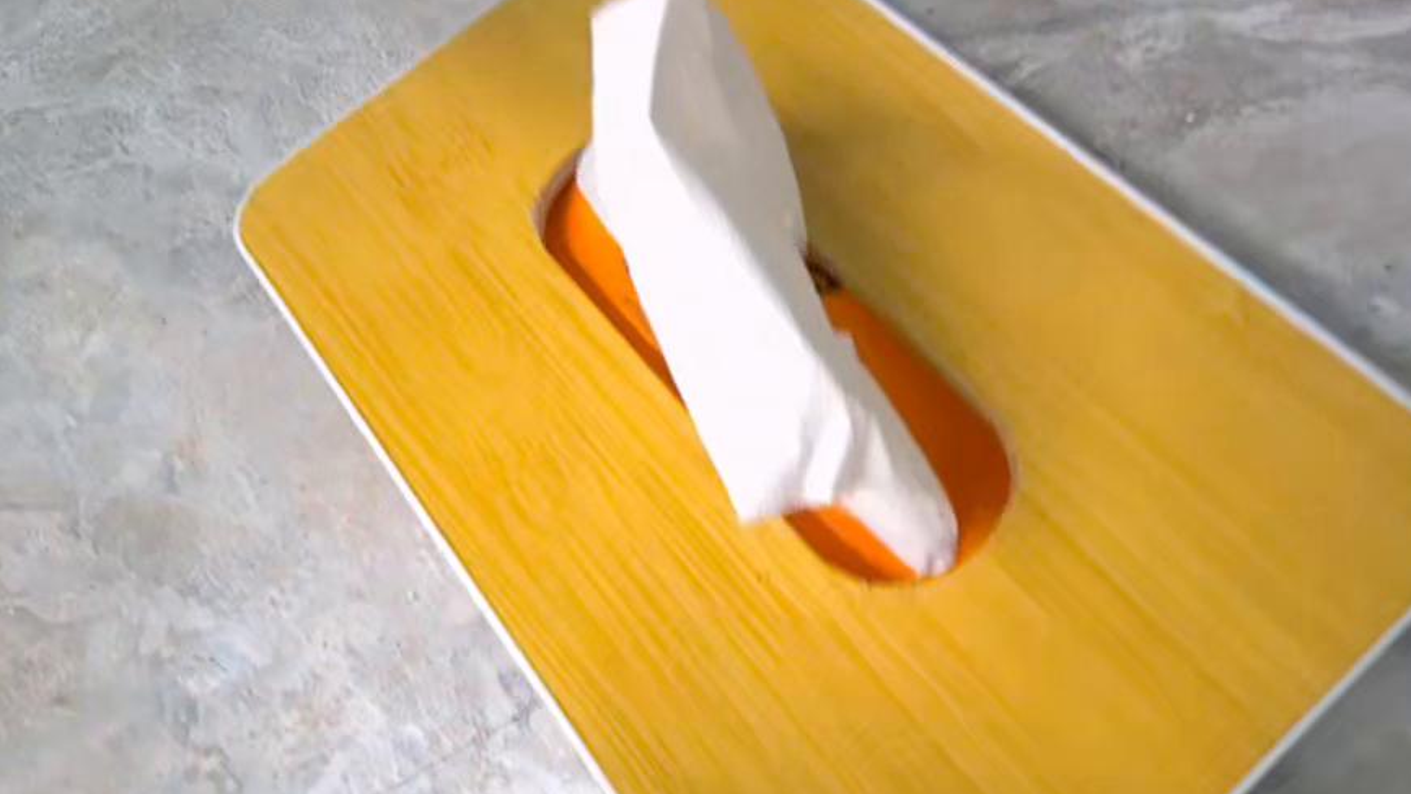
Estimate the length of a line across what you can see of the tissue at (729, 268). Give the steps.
Real size ≈ 6.8 cm
Endpoints: (609, 0), (837, 507)
Size in the image = √((837 - 609)² + (507 - 0)²) = 556 px
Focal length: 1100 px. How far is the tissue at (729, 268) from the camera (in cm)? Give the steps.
Distance = focal length × real size / size in the image = 1100 × 6.8 / 556 = 13.5 cm
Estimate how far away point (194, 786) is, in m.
0.283
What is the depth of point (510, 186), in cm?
22.1
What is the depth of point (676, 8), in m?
0.141
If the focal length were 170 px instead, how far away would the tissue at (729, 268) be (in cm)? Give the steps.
Distance = focal length × real size / size in the image = 170 × 6.8 / 556 = 2.1 cm
